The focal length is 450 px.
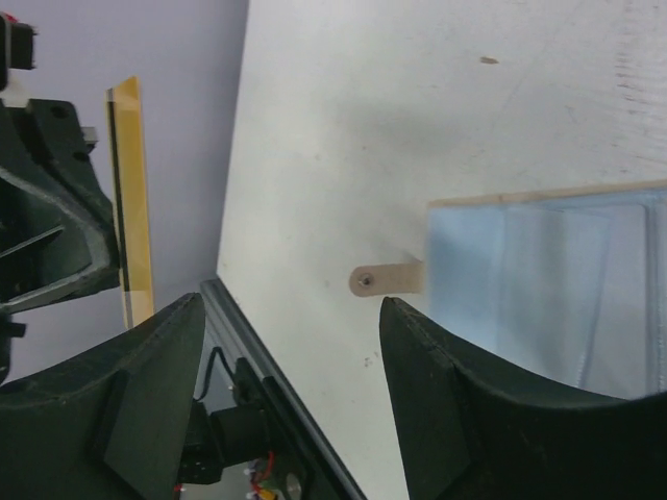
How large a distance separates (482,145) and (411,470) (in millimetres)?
215

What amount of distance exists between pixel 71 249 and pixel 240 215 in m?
0.432

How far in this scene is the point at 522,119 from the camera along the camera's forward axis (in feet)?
0.833

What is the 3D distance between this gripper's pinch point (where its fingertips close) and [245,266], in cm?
45.8

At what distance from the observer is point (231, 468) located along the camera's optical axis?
1.786 ft

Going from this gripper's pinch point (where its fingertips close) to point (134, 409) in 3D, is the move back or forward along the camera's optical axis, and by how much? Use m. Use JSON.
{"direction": "back", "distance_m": 0.068}

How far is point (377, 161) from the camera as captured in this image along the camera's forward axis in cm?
35.8

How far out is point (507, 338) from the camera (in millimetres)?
262

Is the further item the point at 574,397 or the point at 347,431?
the point at 347,431

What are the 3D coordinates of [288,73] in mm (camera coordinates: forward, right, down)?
(478, -49, -188)

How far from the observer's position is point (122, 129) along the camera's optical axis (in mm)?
138

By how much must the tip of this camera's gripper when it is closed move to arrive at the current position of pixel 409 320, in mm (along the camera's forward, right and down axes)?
(-33, 33, 0)

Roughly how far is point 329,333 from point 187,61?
0.419 metres

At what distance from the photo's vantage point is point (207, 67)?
0.610m

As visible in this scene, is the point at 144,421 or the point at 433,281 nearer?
the point at 144,421

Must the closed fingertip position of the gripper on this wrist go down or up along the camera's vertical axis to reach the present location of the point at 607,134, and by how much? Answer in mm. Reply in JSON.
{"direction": "up", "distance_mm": 72}

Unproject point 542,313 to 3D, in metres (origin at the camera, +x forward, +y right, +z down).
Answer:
(0.246, 0.109, 0.033)

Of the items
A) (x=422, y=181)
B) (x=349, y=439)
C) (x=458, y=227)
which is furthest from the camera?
(x=349, y=439)

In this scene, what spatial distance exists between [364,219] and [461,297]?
115mm

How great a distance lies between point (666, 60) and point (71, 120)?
0.901ft

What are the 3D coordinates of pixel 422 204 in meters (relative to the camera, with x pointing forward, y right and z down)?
(0.319, 0.061, -0.031)

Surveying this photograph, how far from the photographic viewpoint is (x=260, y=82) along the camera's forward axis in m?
0.537

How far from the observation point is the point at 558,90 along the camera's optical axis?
23.6cm

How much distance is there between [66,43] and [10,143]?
420 mm

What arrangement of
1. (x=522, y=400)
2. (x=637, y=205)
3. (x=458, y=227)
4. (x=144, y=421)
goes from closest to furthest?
(x=522, y=400)
(x=144, y=421)
(x=637, y=205)
(x=458, y=227)

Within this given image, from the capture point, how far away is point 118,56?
55.0cm
